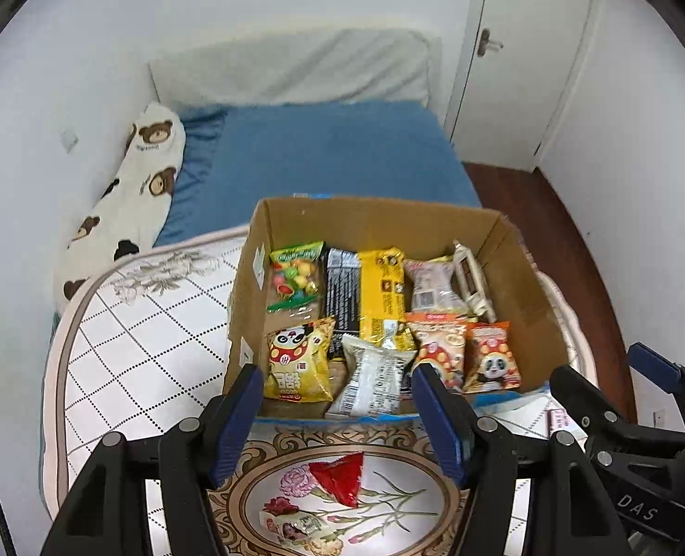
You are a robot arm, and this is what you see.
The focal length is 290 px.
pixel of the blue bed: (325, 159)
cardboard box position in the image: (372, 219)
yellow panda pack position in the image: (297, 361)
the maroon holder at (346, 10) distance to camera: not in this picture
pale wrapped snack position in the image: (302, 528)
